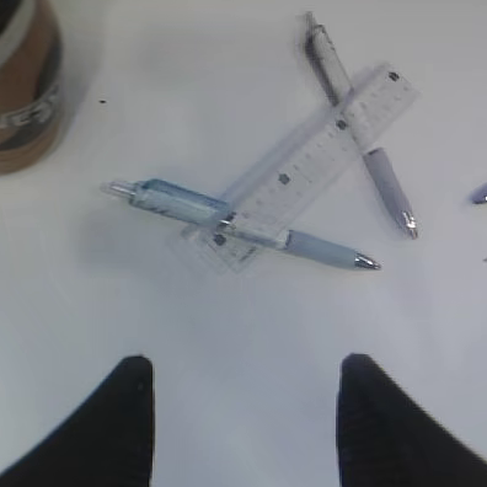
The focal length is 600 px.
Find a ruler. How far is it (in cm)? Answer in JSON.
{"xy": [292, 176], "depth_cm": 32.2}
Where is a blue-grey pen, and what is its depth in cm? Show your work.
Position in the image: (158, 197)
Edge pixels: (113, 182), (379, 268)
Size in the image = sqrt((379 - 113)^2 + (268 - 182)^2) = 280 px
Actual size: about 14.8 cm
Distance = focal length * actual size / size in the image = 600 * 14.8 / 280 = 31.7 cm
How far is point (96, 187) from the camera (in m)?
0.305
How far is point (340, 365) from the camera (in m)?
0.313
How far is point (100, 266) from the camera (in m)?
0.294
